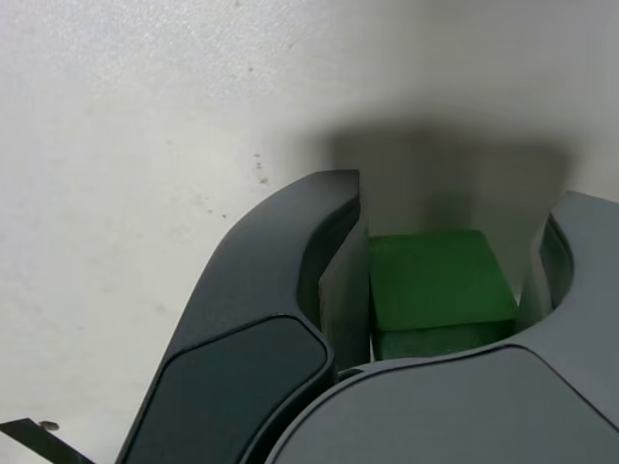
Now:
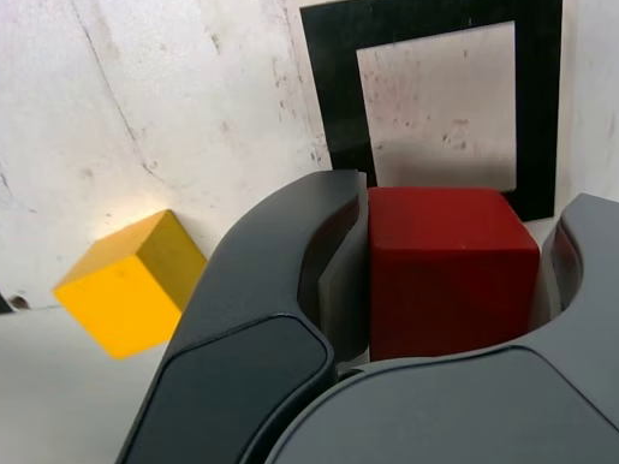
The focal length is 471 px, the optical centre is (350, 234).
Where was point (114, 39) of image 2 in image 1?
hidden
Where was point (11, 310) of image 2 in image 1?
out of view
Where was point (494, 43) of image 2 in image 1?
hidden
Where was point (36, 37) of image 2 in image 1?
hidden
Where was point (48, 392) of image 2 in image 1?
out of view
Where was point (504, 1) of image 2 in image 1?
hidden
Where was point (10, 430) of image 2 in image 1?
out of view
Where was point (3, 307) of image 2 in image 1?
out of view
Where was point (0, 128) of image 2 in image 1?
hidden
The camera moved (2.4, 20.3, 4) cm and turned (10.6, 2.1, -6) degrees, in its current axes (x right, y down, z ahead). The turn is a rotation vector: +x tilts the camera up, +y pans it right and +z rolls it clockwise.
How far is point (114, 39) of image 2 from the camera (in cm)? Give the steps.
Match in image 1: hidden, so can't triangulate
Depth ≈ 17.5 cm
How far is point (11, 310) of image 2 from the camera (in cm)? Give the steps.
Match in image 1: out of view, so can't triangulate
Depth ≈ 23.2 cm
